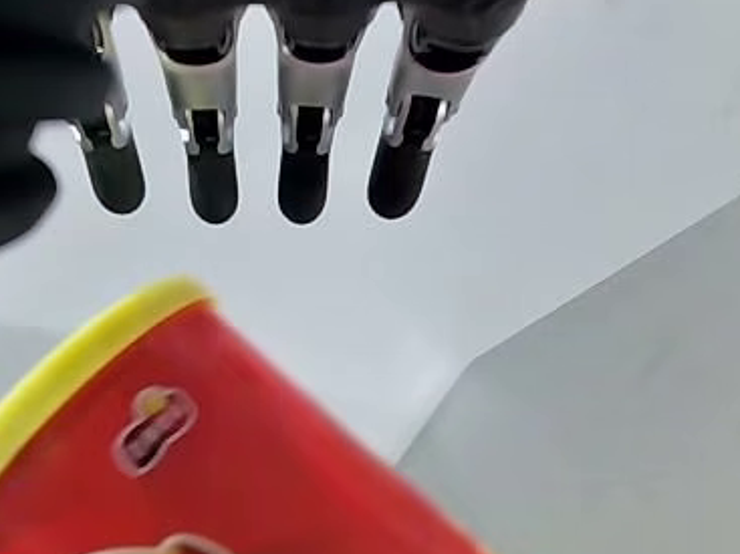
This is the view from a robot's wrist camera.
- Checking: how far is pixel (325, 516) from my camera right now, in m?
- Estimated at 0.109m.
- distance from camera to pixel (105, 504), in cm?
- Around 10.6cm.
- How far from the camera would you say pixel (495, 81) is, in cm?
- Approximately 87.7cm.
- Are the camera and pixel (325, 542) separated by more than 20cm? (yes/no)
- No
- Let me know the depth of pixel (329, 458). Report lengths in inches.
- 4.4in or so.
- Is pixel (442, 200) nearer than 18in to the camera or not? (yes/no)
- No
